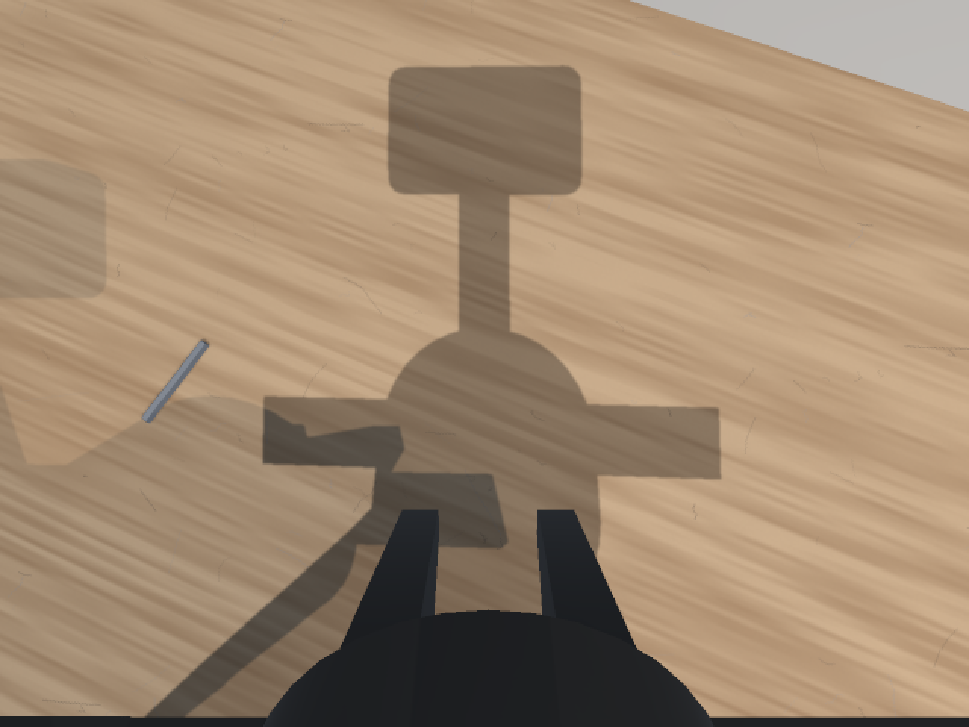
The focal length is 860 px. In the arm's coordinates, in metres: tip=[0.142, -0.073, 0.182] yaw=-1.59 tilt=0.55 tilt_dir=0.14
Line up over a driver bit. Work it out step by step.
Driver bit: pixel (174, 382)
Spot straight below the gripper: (517, 512)
Gap right in the picture ≈ -0.106 m
Gap up in the picture ≈ 0.039 m
Picture right, in the arm's axes = (cos(yaw), sin(yaw)) = (cos(-1.59), sin(-1.59)) = (-0.019, -1.000)
Picture up, in the arm's axes = (-sin(yaw), cos(yaw)) = (1.000, -0.019)
Move = gap right × picture right + gap up × picture up = -0.106 × (-0.019, -1.000) + 0.039 × (1.000, -0.019) = (0.041, 0.105) m
Target = tip + move = (0.142, -0.073) + (0.041, 0.105) = (0.183, 0.032) m
Distance to move = √(0.041² + 0.105²) = 0.113 m
Lined up before the move (within 0.02 m)? 0.113 ≥ 0.02, so no
